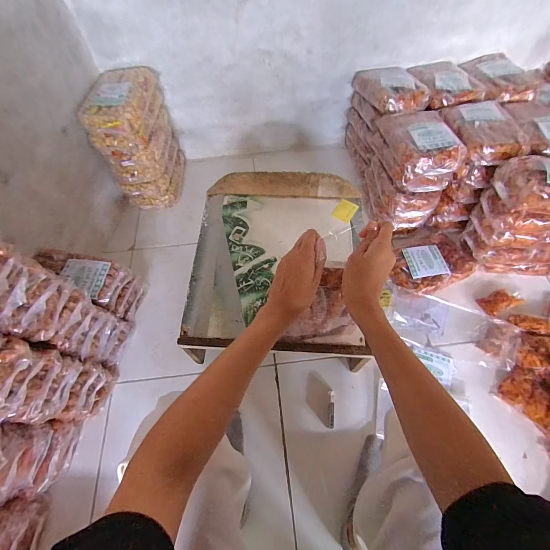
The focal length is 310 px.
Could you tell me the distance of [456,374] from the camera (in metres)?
0.744

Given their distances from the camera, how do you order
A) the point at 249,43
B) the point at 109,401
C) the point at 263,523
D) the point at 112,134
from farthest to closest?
1. the point at 249,43
2. the point at 112,134
3. the point at 109,401
4. the point at 263,523

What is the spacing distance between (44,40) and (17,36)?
9.2cm

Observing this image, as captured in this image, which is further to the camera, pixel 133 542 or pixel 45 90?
pixel 45 90

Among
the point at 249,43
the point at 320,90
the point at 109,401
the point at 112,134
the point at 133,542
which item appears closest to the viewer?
the point at 133,542

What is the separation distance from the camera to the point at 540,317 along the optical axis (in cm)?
78.3

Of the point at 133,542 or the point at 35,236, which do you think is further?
the point at 35,236

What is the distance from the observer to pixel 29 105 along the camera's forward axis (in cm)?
68.6

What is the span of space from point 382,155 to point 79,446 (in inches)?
40.84

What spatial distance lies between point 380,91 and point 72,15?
835 millimetres

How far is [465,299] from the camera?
0.831 m

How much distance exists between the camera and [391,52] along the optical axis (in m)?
0.968

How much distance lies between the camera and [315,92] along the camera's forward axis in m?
1.052

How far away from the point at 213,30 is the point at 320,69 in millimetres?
345

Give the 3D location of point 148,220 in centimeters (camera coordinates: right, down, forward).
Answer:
(-41.7, -18.0, 100.9)

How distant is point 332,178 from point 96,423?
79.1 cm

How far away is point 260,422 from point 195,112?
0.992m

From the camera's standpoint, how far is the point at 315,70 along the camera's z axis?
3.243ft

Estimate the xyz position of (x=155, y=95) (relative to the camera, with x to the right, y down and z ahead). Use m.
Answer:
(-0.360, -0.540, 0.924)

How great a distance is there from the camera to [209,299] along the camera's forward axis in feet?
2.202

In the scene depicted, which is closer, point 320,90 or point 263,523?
point 263,523

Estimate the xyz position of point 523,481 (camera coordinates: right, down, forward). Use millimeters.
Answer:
(519, 431, 640)

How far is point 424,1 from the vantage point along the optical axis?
2.846 ft
